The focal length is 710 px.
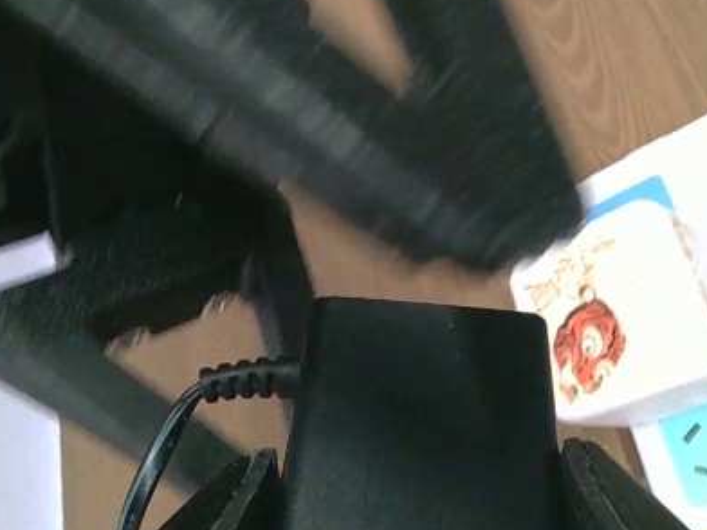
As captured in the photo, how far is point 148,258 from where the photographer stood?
14.5 cm

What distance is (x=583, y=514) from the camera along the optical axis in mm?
80

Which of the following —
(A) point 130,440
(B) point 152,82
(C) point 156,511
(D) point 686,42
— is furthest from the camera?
(C) point 156,511

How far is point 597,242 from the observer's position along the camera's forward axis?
0.694 ft

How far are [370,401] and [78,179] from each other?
0.259 feet

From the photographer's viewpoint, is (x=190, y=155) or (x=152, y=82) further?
(x=190, y=155)

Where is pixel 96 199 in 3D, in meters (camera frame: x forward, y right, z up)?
(0.144, -0.051, 0.013)

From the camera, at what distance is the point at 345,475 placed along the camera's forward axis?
8.6 cm

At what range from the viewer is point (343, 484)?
8.6 centimetres

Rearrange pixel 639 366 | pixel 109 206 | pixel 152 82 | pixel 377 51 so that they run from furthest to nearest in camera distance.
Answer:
pixel 377 51 → pixel 639 366 → pixel 109 206 → pixel 152 82

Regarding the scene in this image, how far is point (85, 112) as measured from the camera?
12.8cm

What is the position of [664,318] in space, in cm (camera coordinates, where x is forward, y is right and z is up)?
(19.3, 8.8, -1.5)

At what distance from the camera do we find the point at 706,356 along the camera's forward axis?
186 millimetres

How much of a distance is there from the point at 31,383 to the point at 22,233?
0.033m

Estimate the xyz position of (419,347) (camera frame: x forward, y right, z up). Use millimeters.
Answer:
(95, 9, -11)

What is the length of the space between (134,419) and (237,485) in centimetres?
4.6

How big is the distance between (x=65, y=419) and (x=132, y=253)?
0.034 m

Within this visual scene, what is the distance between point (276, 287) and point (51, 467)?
1.795 ft

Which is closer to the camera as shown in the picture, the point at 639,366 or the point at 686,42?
the point at 639,366

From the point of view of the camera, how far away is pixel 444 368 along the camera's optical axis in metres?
0.093

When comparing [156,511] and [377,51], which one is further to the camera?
[156,511]

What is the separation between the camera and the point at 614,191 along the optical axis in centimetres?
27.3

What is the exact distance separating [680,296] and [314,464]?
0.468 feet
